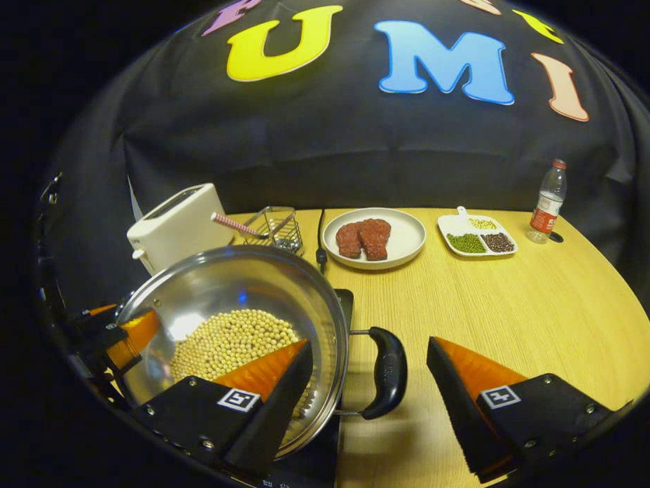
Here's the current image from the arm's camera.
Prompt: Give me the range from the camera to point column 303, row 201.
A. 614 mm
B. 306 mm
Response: A. 614 mm

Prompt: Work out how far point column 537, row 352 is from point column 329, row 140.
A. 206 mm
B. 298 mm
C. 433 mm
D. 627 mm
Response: D. 627 mm

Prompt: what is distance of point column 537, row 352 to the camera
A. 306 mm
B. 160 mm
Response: B. 160 mm

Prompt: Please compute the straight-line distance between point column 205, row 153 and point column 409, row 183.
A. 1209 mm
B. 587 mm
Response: B. 587 mm

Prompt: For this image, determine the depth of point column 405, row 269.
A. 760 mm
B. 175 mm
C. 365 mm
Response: C. 365 mm

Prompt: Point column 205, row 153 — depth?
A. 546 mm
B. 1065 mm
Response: A. 546 mm

